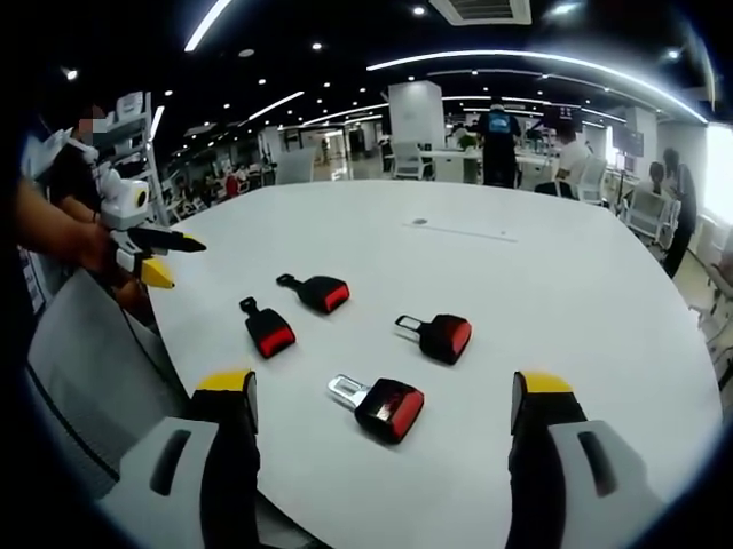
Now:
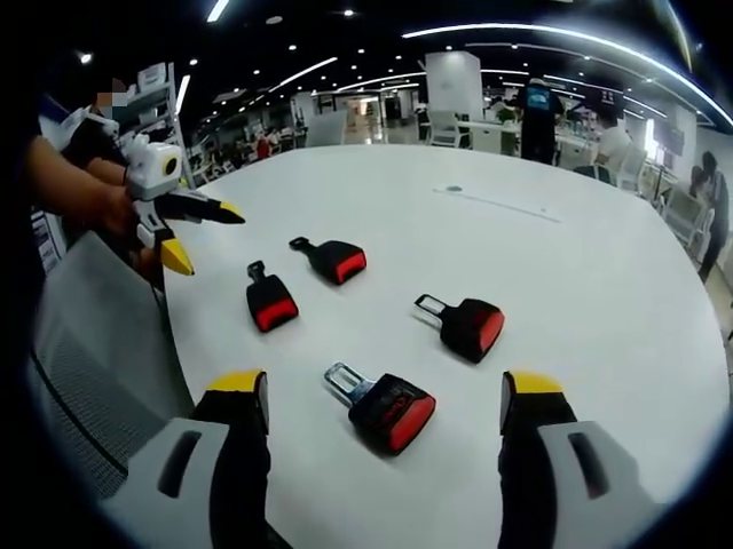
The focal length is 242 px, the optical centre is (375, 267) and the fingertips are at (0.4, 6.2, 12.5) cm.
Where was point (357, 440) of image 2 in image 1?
[363, 435]
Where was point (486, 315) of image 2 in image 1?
[455, 326]
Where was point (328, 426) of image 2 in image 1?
[335, 427]
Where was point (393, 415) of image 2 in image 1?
[391, 408]
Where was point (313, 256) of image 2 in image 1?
[300, 291]
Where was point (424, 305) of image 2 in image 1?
[403, 324]
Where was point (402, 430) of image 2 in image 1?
[401, 420]
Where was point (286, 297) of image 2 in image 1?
[284, 326]
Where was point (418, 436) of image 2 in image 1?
[414, 424]
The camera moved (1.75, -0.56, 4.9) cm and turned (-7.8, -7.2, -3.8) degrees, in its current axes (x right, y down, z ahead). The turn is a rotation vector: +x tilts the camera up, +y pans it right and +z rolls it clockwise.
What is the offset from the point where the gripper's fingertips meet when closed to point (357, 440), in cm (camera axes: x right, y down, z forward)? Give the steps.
Match in image 1: (363, 435)
Lens distortion: large, but it has little effect on this depth
With the camera's turn undone = (363, 435) rotated by (7.8, 7.2, 3.8) degrees = (384, 390)
Disparity in y = 390 - 440 = -50 px
Pixels from centre = 390 - 267 = 123 px
Depth = (focal length * move down - pixels from centre * move ahead) / disparity = (242 * (-0.56) - 123 * 4.9) / (-50) = (-135.52 - 602.7) / (-50) = -738.22 / (-50) = 14.8 cm
Right of the camera: about -1.3 cm
Down from the camera: about 13.1 cm
From the fingertips = (right, down, depth) - fingertips = (-1.3, 13.1, 14.8) - (0.4, 6.2, 12.5) = (-1.7, 6.9, 2.3) cm
Between the fingers? no
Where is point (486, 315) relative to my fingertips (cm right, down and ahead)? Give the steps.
Match in image 1: (455, 326)
Lens distortion: small
With the camera's turn undone = (455, 326) rotated by (7.8, 7.2, 3.8) degrees = (485, 300)
Disparity in y = 300 - 315 = -15 px
Pixels from centre = 300 - 267 = 33 px
Depth = (focal length * move down - pixels from centre * move ahead) / disparity = (242 * (-0.56) - 33 * 4.9) / (-15) = (-135.52 - 161.7) / (-15) = -297.22 / (-15) = 19.8 cm
Right of the camera: about 9.9 cm
Down from the camera: about 4.3 cm
From the fingertips = (right, down, depth) - fingertips = (9.9, 4.3, 19.8) - (0.4, 6.2, 12.5) = (9.5, -1.9, 7.3) cm
Between the fingers? no
